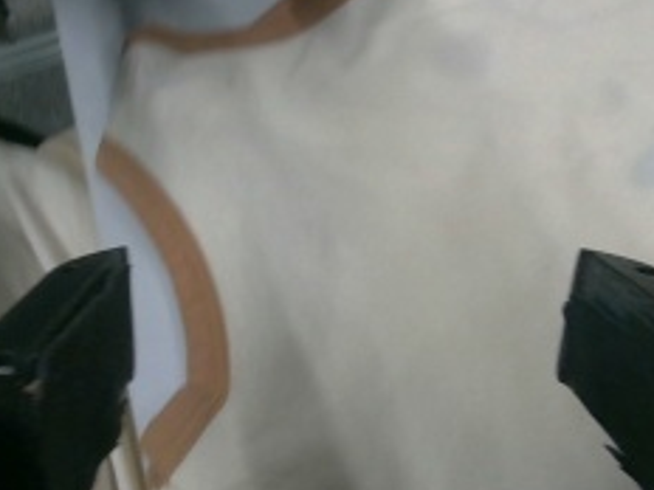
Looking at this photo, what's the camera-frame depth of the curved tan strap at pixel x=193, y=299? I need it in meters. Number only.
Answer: 0.182
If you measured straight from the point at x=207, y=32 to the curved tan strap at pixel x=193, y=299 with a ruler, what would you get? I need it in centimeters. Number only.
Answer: 12.1
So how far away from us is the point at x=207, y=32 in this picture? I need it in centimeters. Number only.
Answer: 24.6
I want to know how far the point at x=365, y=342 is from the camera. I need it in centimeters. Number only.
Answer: 17.0
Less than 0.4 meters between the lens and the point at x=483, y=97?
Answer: yes
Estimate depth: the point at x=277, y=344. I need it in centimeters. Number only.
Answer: 17.0
